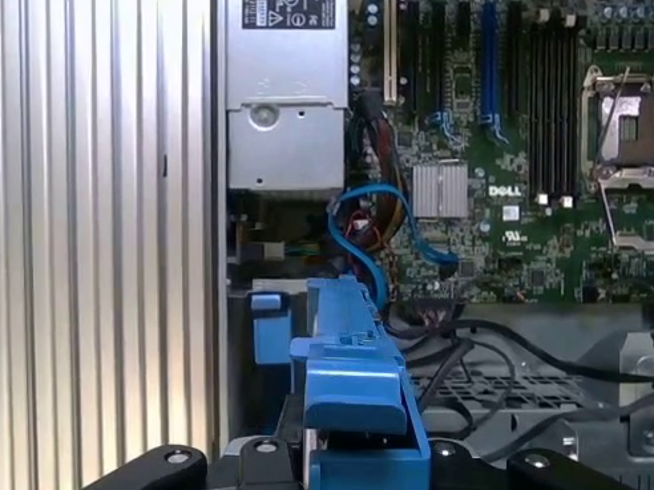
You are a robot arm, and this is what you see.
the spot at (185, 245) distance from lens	43.9 cm
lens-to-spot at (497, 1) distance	43.0 cm
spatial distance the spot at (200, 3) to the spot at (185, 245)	20.5 cm
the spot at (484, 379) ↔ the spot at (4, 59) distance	48.2 cm
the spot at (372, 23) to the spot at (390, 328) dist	24.5 cm
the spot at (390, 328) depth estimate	43.1 cm
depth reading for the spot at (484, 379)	43.6 cm
